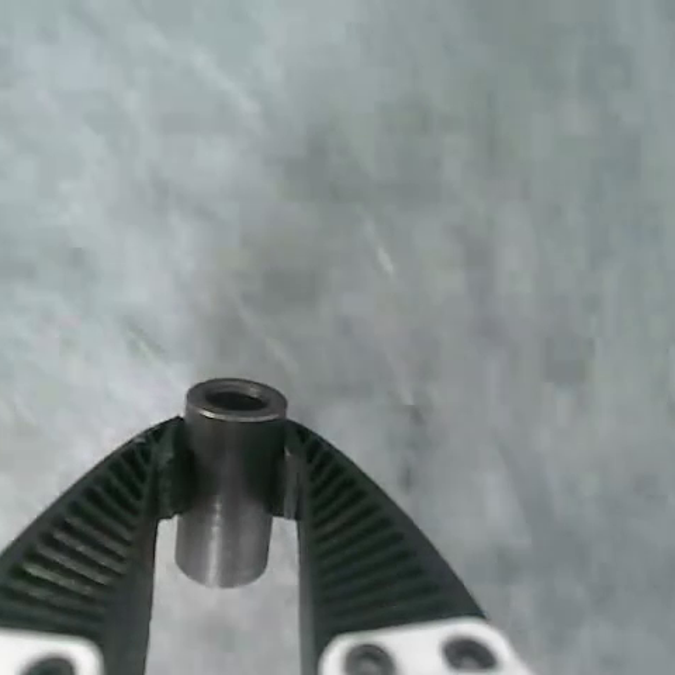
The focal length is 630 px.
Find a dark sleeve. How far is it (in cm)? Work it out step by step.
Location: (227, 528)
Edges: (233, 586), (247, 380)
Span in pixels = sqrt((247 - 233)^2 + (586 - 380)^2) = 206 px
Physical span: about 3.9 cm
Distance = focal length * physical span / span in pixels = 630 * 3.9 / 206 = 11.9 cm
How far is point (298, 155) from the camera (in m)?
0.129
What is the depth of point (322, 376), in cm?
13.9
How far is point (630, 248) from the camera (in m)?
0.131
